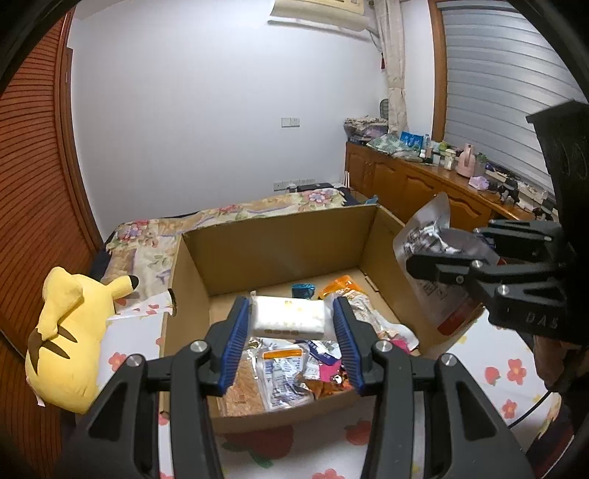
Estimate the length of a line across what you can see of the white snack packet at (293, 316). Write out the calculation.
Real span ~ 2.2 cm
Edges: (292, 339), (294, 298)
Span in pixels = sqrt((294 - 292)**2 + (339 - 298)**2) = 41 px
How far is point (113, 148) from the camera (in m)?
1.323
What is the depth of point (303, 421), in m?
0.195
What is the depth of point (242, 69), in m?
1.404
